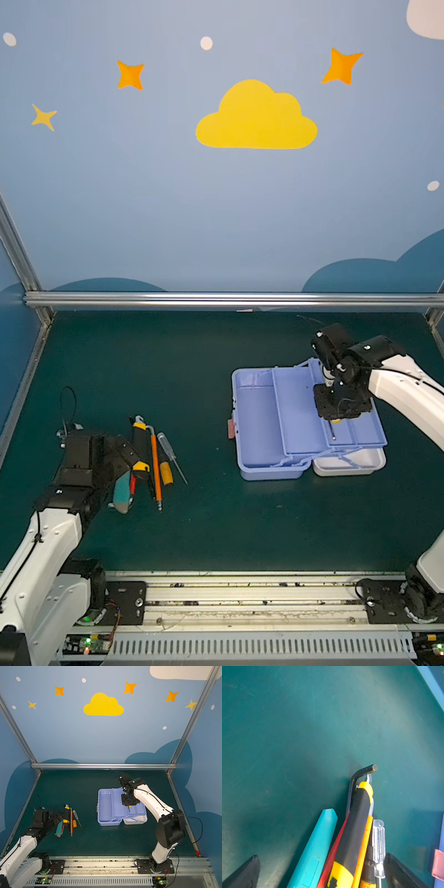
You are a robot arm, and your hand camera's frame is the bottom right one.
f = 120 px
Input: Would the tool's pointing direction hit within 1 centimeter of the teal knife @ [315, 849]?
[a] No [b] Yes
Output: [a]
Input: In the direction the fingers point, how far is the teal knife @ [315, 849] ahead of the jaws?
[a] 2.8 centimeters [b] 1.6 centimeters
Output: [a]
